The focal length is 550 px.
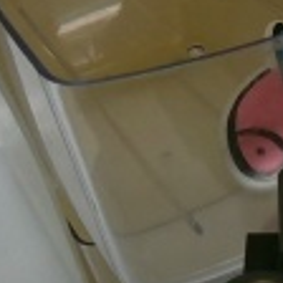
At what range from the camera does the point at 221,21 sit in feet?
0.879

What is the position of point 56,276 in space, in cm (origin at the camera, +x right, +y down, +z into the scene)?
(-3.5, 5.9, 25.4)

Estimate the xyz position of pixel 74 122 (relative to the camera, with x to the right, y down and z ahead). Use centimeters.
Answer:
(-0.9, -0.3, 7.9)

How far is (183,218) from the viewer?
0.101 metres

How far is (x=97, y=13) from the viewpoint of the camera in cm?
29.3

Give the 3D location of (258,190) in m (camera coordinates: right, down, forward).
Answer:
(0.023, 0.010, 0.106)

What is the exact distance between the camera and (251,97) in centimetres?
8.6

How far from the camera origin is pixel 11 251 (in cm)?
26.9

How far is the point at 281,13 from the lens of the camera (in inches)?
8.53

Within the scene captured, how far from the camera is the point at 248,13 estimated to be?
24.1 centimetres

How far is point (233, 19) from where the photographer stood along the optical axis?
25.6 cm

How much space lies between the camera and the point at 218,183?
0.097 m
